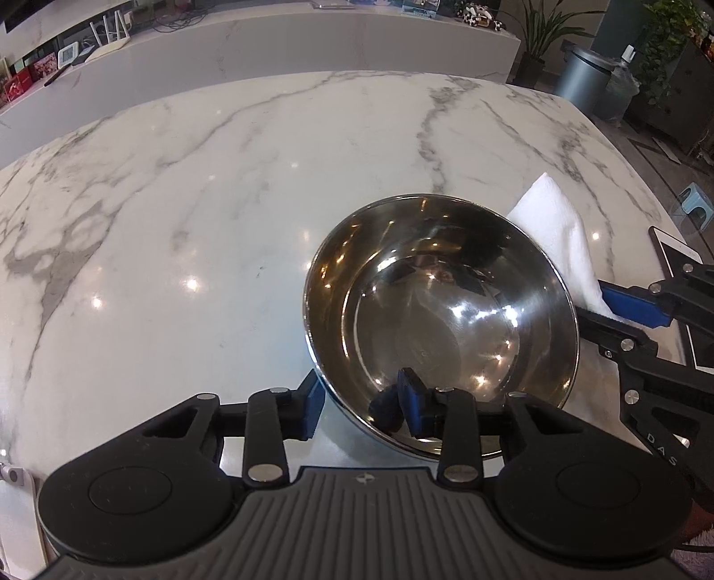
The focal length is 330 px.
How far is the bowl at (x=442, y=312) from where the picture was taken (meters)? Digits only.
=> 0.176
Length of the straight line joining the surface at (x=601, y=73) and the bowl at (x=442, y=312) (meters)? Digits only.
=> 1.819
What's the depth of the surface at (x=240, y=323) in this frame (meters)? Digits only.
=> 0.199
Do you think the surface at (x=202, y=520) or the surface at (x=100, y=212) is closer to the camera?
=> surface at (x=202, y=520)
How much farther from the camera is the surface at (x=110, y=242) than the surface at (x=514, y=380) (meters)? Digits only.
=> 0.059
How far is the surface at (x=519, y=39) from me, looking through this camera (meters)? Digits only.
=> 1.199
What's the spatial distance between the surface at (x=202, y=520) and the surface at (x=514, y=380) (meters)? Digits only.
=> 0.156
